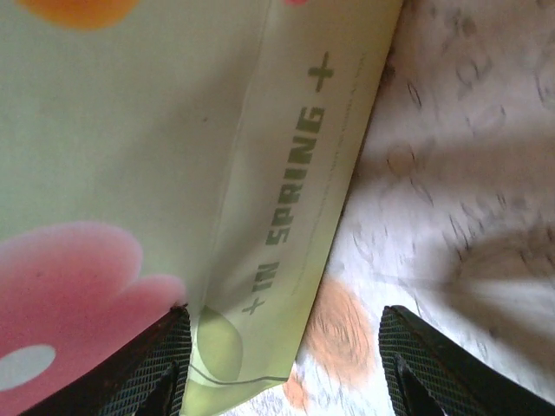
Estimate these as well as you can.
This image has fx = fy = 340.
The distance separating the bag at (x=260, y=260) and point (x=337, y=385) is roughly 7.0 cm.
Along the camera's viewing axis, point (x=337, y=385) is 13.9 cm out.
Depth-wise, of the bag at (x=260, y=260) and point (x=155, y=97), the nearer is point (x=155, y=97).
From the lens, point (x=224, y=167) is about 8.7 cm away.
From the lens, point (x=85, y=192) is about 7.0 cm away.
